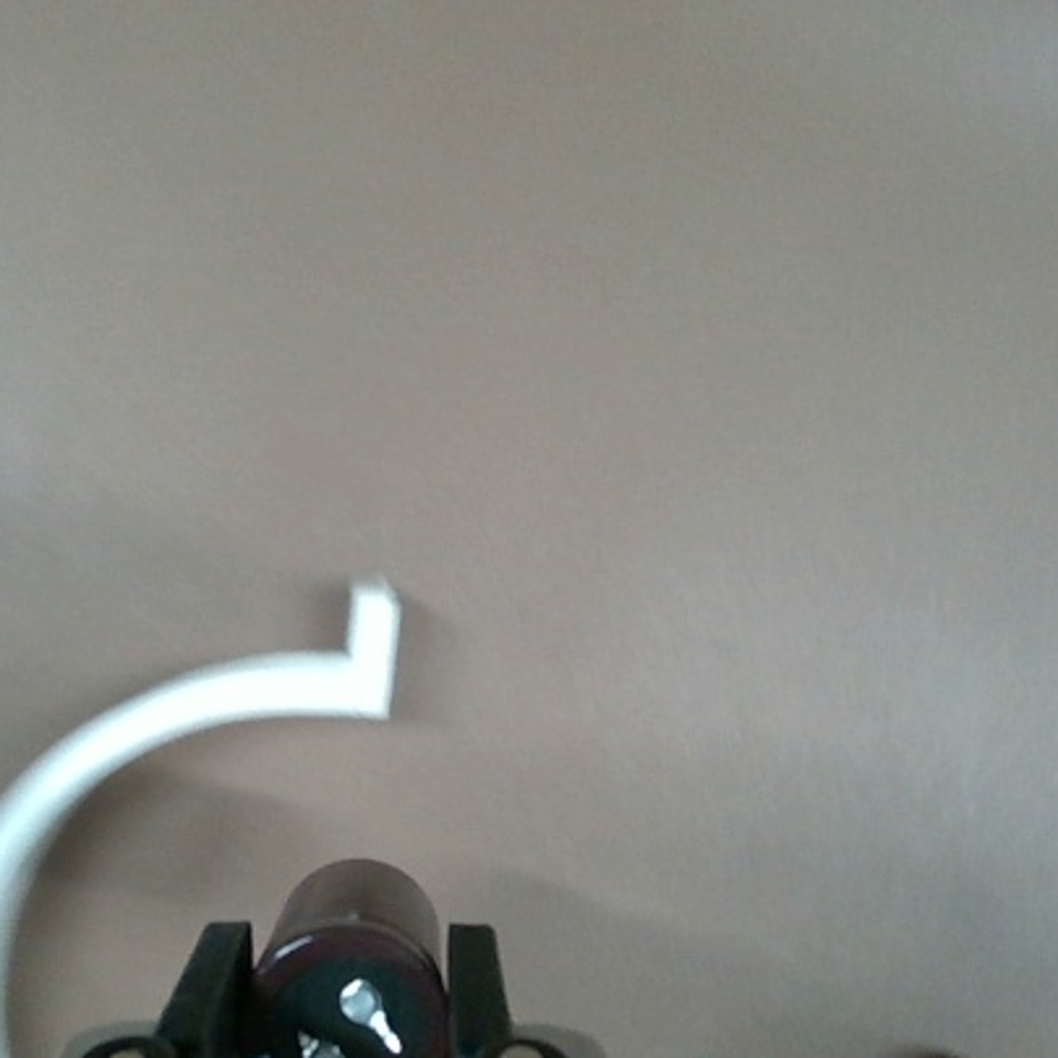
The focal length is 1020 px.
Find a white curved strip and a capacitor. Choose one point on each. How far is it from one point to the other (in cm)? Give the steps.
White curved strip: at (283, 685), depth ≈ 21.5 cm
Capacitor: at (346, 1007), depth ≈ 14.2 cm
Difference in the image plane ≈ 4.5 cm
Depth difference = 21.5 - 14.2 = 7.3 cm
Distance = sqrt(difference in the image plane^2 + depth difference^2) = sqrt(4.5^2 + 7.3^2) = 8.6 cm
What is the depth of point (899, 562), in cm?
24.3
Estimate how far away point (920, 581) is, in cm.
24.3
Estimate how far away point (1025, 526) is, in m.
0.245
